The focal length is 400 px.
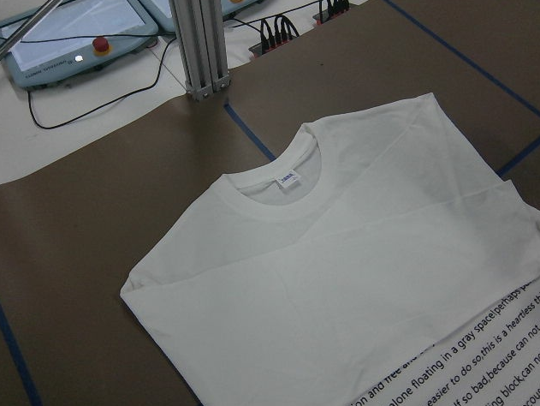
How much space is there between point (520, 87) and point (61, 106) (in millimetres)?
824

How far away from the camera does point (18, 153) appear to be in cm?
70.7

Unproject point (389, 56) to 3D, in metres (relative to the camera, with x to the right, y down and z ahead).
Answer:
(0.208, -0.255, 0.694)

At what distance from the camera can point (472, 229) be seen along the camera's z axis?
0.530m

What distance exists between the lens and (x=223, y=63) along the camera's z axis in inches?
23.90

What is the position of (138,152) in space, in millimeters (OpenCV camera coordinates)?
(-194, -75, 587)

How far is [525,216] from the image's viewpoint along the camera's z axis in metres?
0.538

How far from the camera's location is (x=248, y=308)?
1.567 feet

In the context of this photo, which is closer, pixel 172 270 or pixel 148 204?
pixel 172 270

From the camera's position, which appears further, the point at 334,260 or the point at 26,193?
the point at 26,193

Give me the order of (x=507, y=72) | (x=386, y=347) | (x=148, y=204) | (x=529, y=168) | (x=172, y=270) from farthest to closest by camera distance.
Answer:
(x=507, y=72), (x=529, y=168), (x=148, y=204), (x=172, y=270), (x=386, y=347)

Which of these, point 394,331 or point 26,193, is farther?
point 26,193

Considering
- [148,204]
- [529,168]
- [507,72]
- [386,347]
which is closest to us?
[386,347]

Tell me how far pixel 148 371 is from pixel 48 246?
0.697ft

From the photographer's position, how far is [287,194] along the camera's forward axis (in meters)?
0.556

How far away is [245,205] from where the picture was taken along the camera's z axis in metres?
0.546

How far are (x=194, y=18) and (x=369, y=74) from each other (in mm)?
308

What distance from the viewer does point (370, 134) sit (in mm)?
610

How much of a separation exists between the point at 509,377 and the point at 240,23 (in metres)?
0.808

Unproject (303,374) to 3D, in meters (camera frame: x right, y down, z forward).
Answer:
(0.037, 0.191, 0.441)

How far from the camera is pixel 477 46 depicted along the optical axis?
0.710 metres

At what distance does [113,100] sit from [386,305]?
620 millimetres

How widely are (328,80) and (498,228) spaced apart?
34.3 centimetres
